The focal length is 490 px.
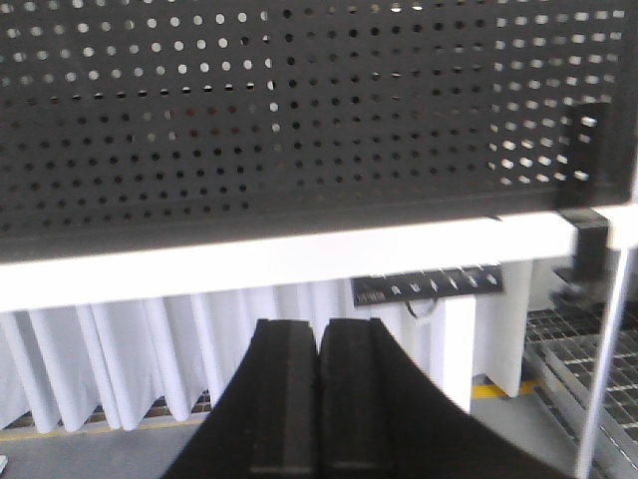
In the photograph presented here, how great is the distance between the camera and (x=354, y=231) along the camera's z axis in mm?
428

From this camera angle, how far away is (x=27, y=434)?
1.332 metres

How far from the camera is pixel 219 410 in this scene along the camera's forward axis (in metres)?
0.083

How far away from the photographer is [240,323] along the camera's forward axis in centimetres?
128.5

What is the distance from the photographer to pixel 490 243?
0.416m

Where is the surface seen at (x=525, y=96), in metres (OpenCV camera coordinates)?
(0.166, -0.103, 0.398)

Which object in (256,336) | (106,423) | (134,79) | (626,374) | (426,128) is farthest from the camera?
(106,423)

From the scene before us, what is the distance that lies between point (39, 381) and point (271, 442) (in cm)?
142.9

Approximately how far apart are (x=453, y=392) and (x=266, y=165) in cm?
57.6

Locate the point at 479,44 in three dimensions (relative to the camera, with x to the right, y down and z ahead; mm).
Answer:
(125, -139, 382)

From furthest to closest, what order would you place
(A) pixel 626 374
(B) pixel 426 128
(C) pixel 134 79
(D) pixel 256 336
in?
(A) pixel 626 374 > (B) pixel 426 128 > (C) pixel 134 79 > (D) pixel 256 336

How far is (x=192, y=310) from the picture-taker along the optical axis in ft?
3.982

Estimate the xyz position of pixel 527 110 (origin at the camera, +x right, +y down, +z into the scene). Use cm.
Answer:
(17.0, -9.3, 40.2)

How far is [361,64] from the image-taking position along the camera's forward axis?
375 mm

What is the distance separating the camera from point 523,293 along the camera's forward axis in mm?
1236

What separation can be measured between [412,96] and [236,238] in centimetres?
18.4

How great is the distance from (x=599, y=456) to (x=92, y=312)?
119.8cm

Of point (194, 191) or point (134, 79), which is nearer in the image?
point (134, 79)

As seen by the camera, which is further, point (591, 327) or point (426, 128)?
point (591, 327)

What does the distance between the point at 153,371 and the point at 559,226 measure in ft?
3.826

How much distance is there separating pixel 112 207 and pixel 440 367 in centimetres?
59.8

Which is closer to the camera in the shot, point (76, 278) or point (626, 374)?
point (76, 278)

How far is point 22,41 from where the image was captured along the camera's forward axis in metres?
0.347
